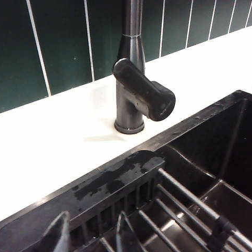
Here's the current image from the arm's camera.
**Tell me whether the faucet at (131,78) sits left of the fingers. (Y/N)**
N

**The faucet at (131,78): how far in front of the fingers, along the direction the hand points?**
Around 0.169 metres

